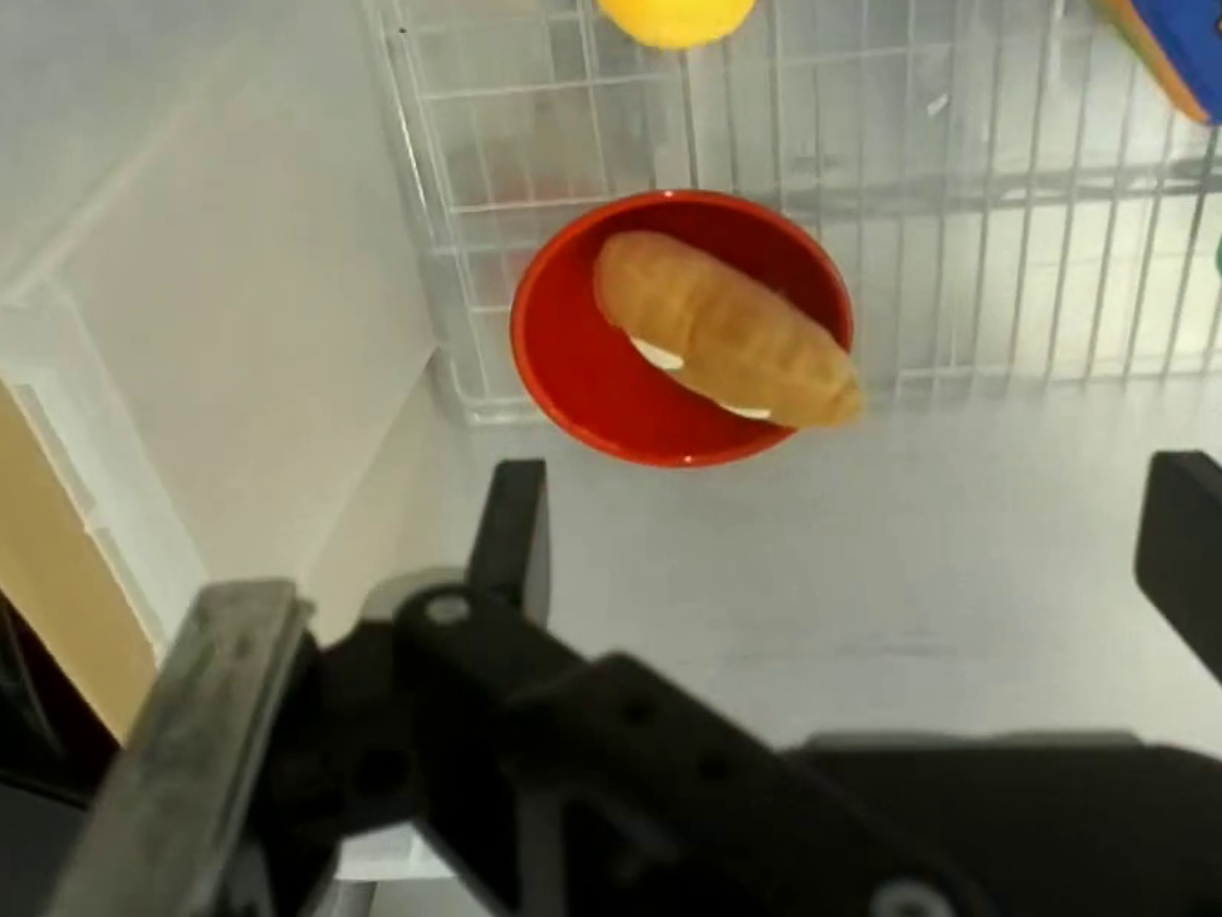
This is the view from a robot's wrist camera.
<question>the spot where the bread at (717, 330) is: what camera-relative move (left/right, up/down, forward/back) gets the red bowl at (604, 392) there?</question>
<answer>5.4cm right; 2.9cm up; 6.4cm back.</answer>
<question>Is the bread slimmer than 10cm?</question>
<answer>Yes.</answer>
